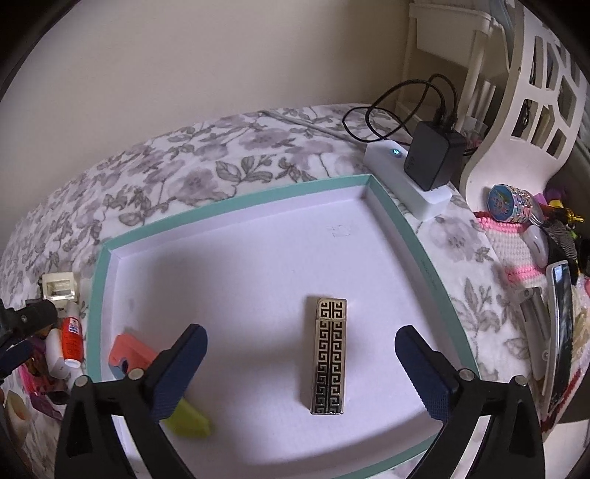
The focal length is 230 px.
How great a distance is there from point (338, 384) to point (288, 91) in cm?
47.9

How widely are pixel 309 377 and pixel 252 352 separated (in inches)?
1.72

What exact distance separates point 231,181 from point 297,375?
216mm

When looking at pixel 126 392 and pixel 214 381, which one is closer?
pixel 126 392

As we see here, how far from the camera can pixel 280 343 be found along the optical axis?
0.504 ft

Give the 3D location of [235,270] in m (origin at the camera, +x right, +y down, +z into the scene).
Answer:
(-0.054, 0.009, 0.185)

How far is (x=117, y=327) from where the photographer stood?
156 mm

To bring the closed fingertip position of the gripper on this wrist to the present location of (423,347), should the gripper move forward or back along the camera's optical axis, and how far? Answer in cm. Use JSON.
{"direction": "back", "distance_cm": 4.9}

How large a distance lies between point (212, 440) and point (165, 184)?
295 millimetres

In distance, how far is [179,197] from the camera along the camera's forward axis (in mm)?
239

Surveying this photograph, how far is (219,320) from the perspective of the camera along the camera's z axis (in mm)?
163

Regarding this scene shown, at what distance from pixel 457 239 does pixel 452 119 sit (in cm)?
12.6

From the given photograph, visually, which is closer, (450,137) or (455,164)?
(450,137)

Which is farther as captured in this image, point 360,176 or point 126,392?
point 360,176

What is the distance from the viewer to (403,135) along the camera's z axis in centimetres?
31.6

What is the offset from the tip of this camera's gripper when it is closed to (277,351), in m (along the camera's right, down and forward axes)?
(-0.016, 0.028, 0.022)

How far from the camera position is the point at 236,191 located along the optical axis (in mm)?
239

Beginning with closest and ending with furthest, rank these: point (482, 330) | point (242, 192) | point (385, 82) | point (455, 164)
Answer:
point (482, 330), point (455, 164), point (242, 192), point (385, 82)

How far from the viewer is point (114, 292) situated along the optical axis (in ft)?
0.571

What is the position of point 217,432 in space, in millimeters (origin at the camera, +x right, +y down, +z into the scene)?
(-57, 121, 118)

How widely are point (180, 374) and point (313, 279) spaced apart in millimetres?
125

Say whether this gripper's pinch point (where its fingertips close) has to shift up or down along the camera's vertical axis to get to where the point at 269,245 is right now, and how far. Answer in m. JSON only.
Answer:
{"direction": "up", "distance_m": 0.049}

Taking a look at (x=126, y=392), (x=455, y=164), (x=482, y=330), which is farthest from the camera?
(x=455, y=164)

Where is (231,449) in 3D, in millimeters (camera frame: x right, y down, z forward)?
(-47, 132, 111)

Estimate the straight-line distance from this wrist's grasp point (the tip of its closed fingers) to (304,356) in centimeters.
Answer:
3.7

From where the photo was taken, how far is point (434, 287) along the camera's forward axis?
0.151 meters

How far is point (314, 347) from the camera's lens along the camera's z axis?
15.2 cm
